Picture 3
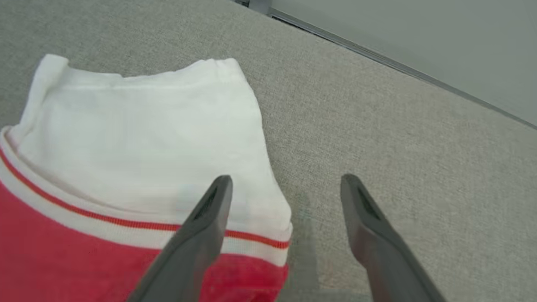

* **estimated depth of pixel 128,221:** 0.137 meters
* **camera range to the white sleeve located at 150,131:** 0.156 meters
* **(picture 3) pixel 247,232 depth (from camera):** 0.140 meters
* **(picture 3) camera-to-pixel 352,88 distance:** 0.185 meters
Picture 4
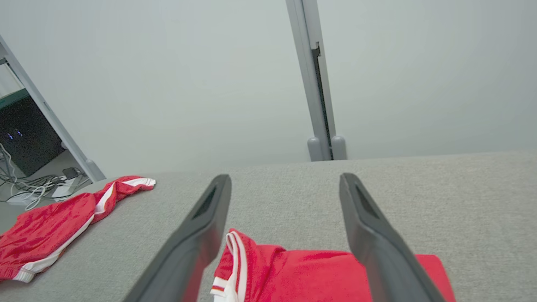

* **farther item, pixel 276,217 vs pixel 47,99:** pixel 47,99
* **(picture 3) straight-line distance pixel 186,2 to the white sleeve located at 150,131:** 0.111 meters
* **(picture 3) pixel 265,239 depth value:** 0.140 meters
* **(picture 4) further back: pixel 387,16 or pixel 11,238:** pixel 387,16
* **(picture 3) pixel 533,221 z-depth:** 0.158 meters
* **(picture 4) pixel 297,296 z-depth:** 0.227 meters
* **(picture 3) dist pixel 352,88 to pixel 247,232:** 0.120 meters
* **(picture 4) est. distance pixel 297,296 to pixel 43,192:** 2.213 meters
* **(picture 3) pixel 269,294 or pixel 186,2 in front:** pixel 269,294
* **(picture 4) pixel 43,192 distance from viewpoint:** 1.818 meters
